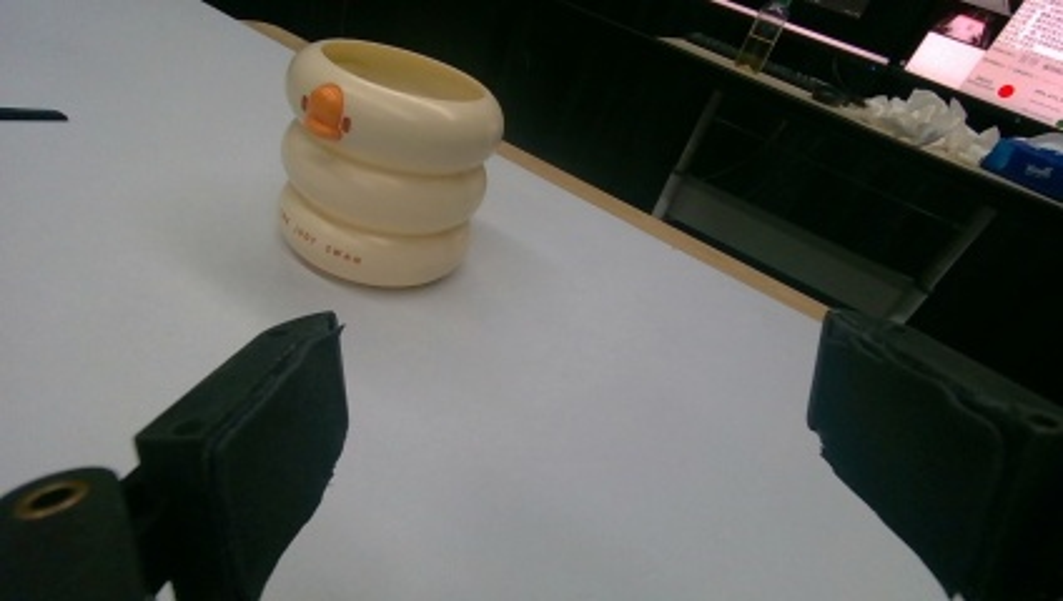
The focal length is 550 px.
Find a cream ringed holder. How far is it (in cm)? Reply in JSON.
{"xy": [397, 111], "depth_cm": 22.8}
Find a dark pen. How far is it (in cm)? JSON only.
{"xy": [31, 116], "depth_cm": 30.6}
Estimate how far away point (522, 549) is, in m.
0.189
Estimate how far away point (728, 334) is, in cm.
36.4
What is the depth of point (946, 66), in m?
1.330
